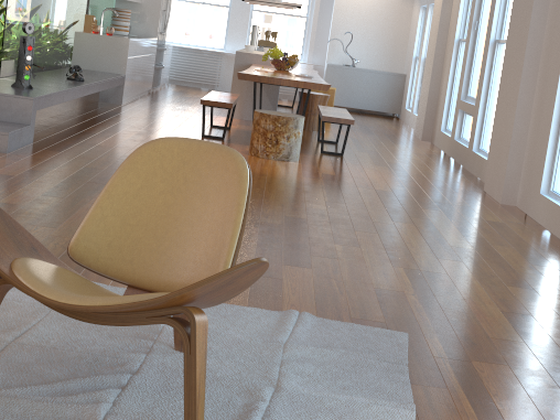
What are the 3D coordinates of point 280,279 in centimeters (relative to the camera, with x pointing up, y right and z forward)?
(-32, 0, 454)

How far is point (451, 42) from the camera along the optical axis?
1195 cm

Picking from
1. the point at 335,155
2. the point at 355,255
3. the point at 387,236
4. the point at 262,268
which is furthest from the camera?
the point at 335,155

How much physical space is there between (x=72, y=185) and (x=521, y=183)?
3647mm

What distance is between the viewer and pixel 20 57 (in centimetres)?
815

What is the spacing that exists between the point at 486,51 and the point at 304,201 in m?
3.90

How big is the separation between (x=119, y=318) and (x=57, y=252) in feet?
6.21

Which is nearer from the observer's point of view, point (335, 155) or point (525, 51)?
point (525, 51)

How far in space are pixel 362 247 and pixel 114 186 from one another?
2576 millimetres

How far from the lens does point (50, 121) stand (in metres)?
9.22

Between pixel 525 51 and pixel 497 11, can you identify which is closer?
pixel 525 51

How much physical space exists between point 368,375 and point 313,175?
4721mm

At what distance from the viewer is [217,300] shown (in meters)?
2.77

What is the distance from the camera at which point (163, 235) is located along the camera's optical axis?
121 inches

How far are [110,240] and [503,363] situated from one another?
5.27ft

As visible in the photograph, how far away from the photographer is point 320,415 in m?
2.99

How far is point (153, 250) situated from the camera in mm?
3062

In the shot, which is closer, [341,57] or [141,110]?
[141,110]

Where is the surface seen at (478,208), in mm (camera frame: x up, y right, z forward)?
(12, 1516, 7496)

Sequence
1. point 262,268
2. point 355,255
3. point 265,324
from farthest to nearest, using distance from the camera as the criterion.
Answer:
point 355,255, point 265,324, point 262,268

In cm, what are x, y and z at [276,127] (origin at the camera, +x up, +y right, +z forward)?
(73, -3, 862)

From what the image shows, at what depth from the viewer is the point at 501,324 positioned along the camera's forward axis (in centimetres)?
430

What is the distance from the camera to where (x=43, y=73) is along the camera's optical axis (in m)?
10.2
